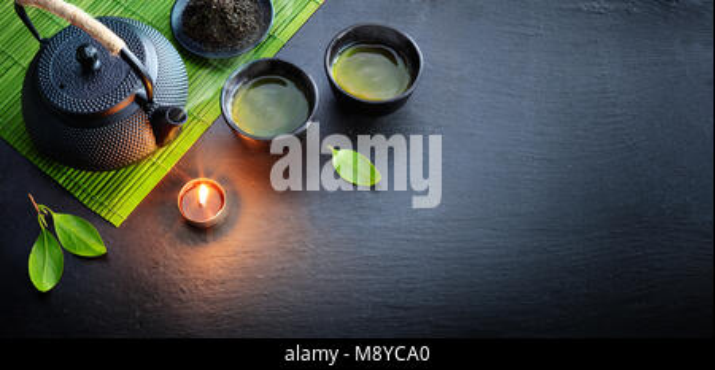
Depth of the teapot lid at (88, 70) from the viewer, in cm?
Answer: 65.8
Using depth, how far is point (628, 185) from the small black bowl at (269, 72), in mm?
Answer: 306
